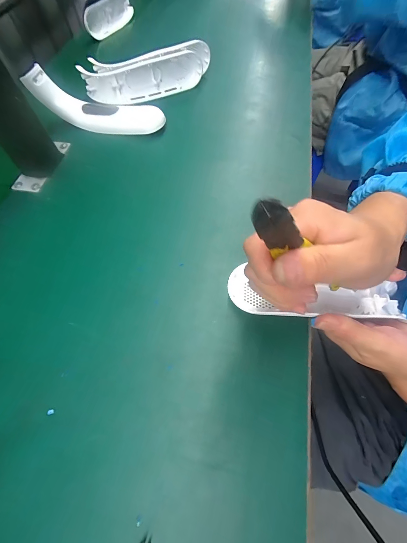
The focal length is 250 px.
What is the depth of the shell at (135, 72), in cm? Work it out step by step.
Edges: (83, 80), (210, 59)
Physical span ~ 21.5 cm
Span in the image = sqrt((210 - 83)**2 + (80 - 59)**2) = 129 px
Distance = focal length * physical span / span in the image = 250 * 21.5 / 129 = 41.7 cm
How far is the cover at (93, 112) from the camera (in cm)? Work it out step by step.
Edges: (19, 78), (160, 129)
Physical span ~ 22.5 cm
Span in the image = sqrt((160 - 19)**2 + (129 - 78)**2) = 150 px
Distance = focal length * physical span / span in the image = 250 * 22.5 / 150 = 37.5 cm
